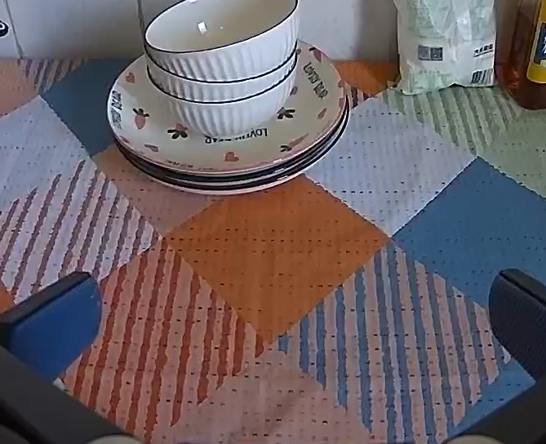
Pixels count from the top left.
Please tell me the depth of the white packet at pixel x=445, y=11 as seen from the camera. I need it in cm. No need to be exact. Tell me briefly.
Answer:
51 cm.
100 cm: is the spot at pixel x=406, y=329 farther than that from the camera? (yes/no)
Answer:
no
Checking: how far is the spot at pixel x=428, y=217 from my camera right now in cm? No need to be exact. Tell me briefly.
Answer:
Close to 46 cm.
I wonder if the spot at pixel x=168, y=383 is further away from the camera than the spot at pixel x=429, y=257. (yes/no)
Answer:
no
